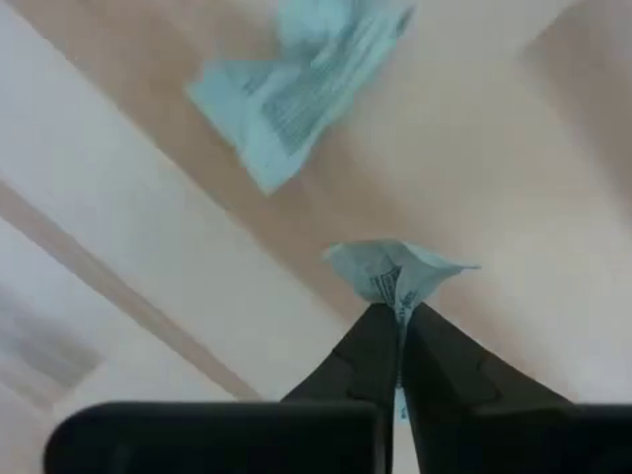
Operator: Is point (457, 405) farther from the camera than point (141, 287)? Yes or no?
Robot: no
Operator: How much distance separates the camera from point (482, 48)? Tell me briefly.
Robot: Estimated at 115 millimetres.
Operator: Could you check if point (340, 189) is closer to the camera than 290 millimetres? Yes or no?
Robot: yes
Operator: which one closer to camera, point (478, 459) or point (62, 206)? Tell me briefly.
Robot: Should be point (478, 459).
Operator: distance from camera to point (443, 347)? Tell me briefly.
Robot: About 75 millimetres.
